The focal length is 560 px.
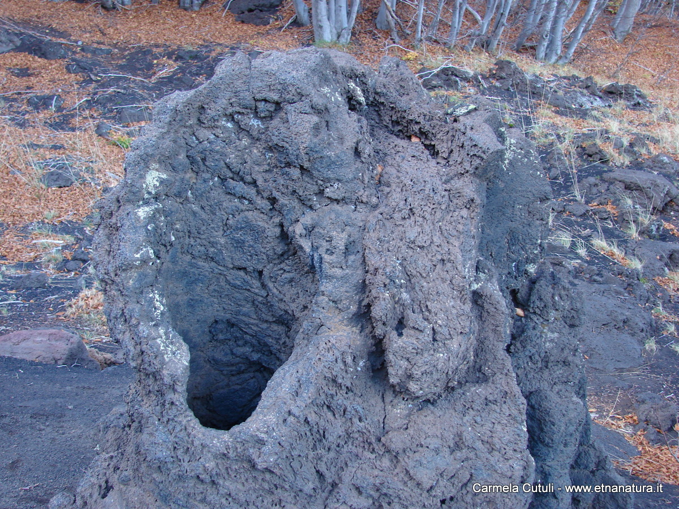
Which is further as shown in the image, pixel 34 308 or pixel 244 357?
pixel 34 308

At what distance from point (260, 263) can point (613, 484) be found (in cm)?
176

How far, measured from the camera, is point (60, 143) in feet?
25.2

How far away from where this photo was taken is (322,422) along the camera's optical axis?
69.0 inches

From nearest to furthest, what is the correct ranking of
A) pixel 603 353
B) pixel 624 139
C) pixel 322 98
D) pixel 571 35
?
1. pixel 322 98
2. pixel 603 353
3. pixel 624 139
4. pixel 571 35

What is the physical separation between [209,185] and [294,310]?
0.58m

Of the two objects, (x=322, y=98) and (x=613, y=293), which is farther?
(x=613, y=293)

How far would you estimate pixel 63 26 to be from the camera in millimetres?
10742

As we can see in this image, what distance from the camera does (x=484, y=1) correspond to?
1474cm

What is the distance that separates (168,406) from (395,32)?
36.0 ft

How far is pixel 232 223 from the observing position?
217 centimetres

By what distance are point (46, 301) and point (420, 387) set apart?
14.6 ft

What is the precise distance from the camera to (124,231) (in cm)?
191

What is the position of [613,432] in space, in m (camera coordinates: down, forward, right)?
(1.20, 3.78, 1.84)

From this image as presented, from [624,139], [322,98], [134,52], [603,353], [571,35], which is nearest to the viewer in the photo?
[322,98]

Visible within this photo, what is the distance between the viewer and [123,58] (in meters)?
10.1

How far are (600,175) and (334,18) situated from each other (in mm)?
5849

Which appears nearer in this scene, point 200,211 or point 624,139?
point 200,211

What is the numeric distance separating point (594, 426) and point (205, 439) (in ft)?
9.89

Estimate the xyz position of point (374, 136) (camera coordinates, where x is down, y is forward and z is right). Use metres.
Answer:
(-0.50, 2.36, 0.15)

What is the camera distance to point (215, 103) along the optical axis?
81.9 inches

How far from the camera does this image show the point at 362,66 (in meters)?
2.34

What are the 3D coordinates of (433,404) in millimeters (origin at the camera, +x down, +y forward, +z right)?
(495, 1855, 309)
